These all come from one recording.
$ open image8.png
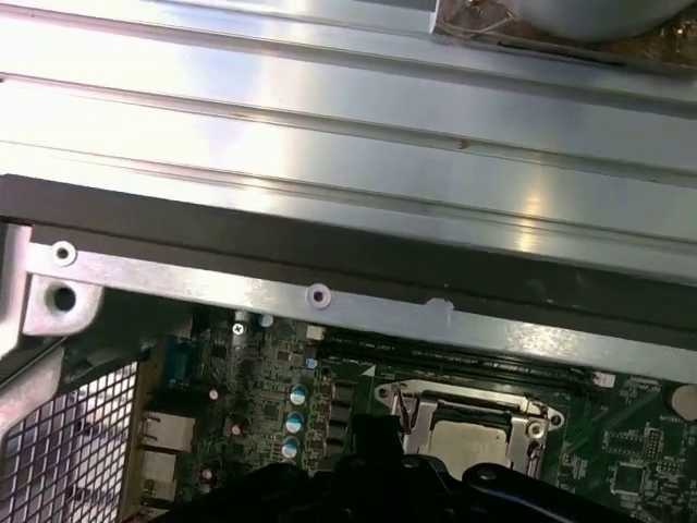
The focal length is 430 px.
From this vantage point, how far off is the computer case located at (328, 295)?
About 3.2 in.
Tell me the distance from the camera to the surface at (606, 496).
About 9.2 in.
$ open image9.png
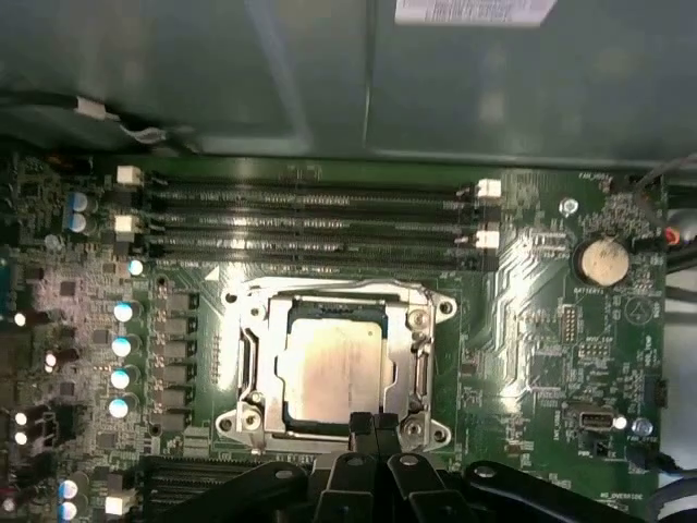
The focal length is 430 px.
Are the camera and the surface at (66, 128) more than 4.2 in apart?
Yes.
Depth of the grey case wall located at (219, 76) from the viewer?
About 4.8 in.
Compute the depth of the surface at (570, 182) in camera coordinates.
About 7.4 in.
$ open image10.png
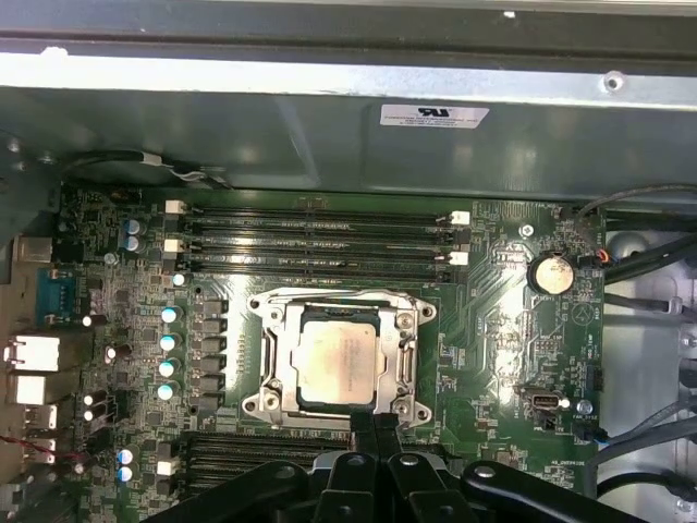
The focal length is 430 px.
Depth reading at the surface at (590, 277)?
About 9.2 in.
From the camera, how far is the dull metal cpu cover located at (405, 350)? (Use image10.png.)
About 9.0 in.
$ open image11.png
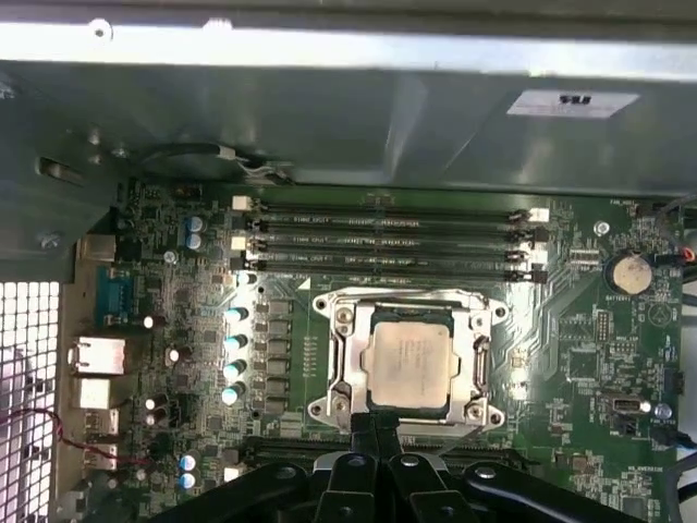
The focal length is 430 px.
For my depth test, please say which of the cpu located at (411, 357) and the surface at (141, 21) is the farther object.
The cpu located at (411, 357).
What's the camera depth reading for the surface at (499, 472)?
About 4.2 in.
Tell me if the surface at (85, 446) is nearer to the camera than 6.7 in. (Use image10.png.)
No.
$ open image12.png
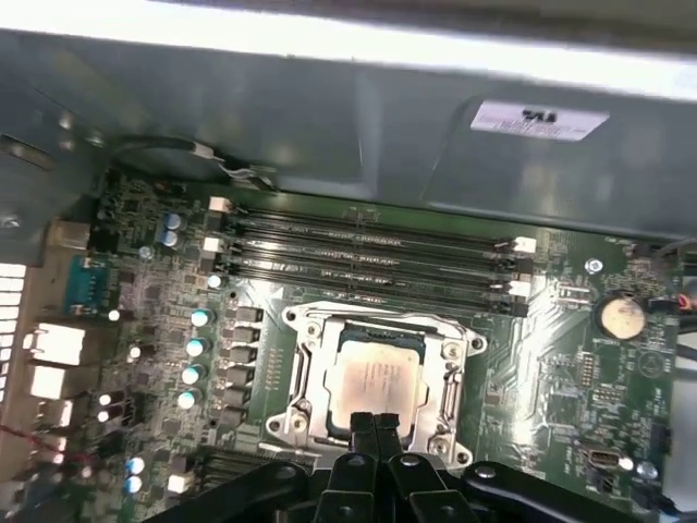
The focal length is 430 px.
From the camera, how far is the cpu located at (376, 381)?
About 8.2 in.
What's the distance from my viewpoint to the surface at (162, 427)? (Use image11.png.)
About 9.0 in.
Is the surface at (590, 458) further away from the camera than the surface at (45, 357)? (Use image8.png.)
Yes.
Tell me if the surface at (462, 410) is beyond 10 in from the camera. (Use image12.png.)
No.
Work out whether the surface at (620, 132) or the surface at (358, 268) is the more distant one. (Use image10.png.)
The surface at (358, 268).
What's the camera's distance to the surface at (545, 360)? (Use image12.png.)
About 8.4 in.
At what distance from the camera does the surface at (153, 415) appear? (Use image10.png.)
About 9.3 in.
